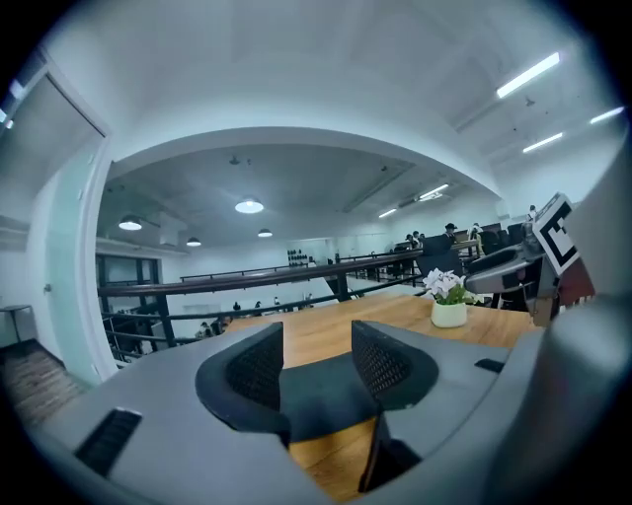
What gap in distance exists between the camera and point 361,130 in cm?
121.5

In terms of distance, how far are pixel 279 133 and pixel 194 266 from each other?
6143 mm

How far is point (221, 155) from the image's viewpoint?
234.7 centimetres

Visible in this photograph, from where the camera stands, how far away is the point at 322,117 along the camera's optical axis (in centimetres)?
111.8

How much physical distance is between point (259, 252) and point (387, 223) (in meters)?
5.711

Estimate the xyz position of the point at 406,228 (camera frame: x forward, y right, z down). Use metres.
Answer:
(5.740, 3.846, -0.933)

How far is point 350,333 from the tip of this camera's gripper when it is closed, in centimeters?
47.2

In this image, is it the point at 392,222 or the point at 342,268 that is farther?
the point at 392,222

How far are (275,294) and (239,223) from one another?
308.4cm

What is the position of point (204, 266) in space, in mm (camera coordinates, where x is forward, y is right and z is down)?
(5061, -4347, 653)

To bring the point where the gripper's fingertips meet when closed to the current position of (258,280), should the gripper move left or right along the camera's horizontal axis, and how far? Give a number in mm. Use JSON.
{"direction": "left", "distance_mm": 388}

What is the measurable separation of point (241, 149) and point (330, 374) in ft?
11.001

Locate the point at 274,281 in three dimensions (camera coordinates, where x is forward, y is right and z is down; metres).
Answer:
(0.973, -0.281, 0.212)

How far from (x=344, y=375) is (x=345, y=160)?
3.796 metres

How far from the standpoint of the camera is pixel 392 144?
4.321 feet

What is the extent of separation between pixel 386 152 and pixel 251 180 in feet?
10.393

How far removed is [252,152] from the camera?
2498mm

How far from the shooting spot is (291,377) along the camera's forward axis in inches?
11.72

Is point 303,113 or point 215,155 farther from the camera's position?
point 215,155

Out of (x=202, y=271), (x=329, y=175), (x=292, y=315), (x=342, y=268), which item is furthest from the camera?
(x=202, y=271)

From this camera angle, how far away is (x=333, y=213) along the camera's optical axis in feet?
19.526

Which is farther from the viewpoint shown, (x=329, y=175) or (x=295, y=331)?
(x=329, y=175)

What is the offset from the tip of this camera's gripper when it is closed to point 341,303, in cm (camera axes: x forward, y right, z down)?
(76.6, 14.8, 27.2)

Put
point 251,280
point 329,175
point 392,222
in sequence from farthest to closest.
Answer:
point 392,222, point 329,175, point 251,280

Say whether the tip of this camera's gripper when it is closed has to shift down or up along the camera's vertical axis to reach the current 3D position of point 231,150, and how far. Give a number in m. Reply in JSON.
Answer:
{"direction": "up", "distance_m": 1.955}

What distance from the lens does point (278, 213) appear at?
5398 mm

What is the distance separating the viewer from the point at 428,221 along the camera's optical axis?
5.062m
